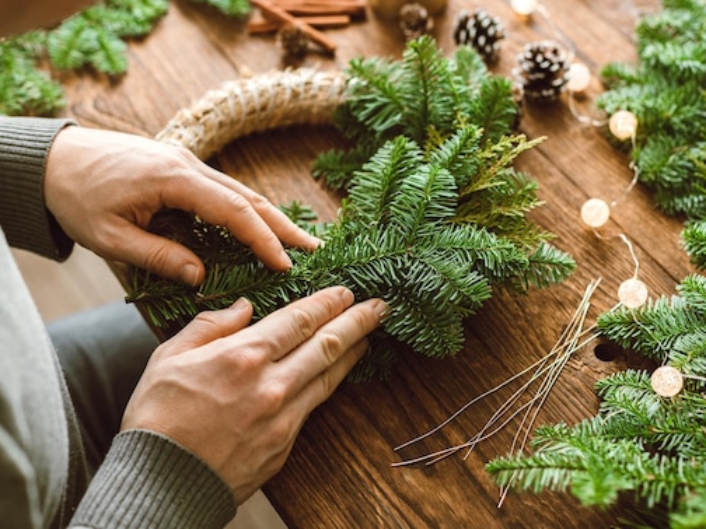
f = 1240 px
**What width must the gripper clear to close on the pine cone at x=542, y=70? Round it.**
0.04 metres.

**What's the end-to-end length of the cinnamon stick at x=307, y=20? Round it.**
0.09 metres.

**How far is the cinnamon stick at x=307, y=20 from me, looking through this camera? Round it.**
1.08 metres.

